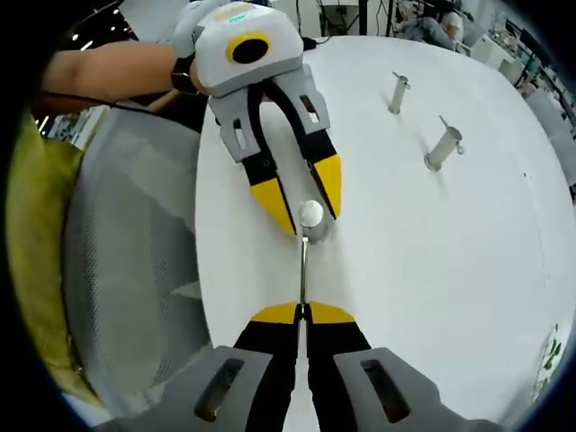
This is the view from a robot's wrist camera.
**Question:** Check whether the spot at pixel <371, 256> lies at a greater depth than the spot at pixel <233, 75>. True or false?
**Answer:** True.

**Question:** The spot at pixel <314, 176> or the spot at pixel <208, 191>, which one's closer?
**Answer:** The spot at pixel <314, 176>.

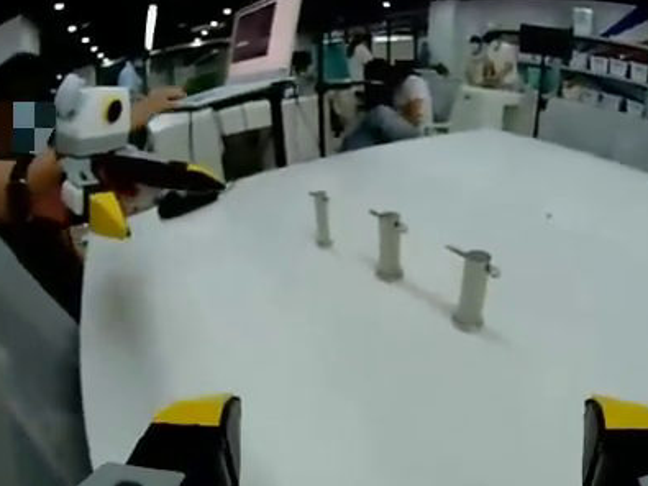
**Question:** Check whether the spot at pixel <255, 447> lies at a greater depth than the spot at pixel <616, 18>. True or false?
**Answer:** False.

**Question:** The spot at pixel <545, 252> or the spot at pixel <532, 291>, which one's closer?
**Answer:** The spot at pixel <532, 291>.

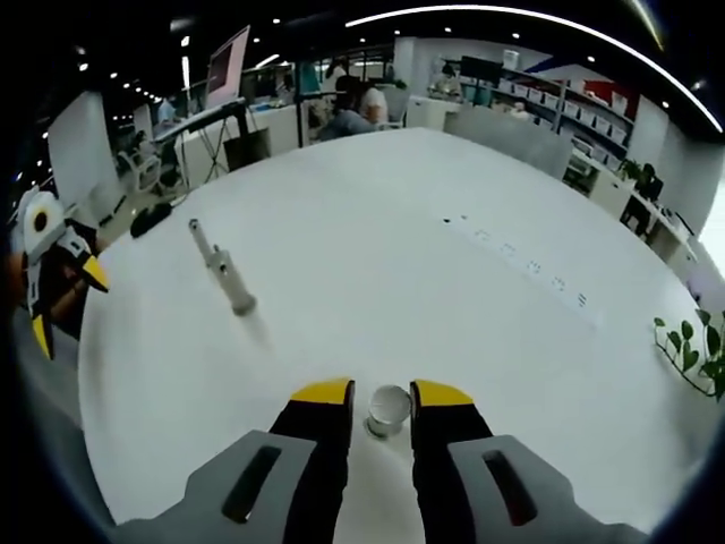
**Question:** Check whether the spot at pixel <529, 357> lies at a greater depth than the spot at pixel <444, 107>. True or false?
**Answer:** False.

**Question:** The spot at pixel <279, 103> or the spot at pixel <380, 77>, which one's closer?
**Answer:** The spot at pixel <279, 103>.

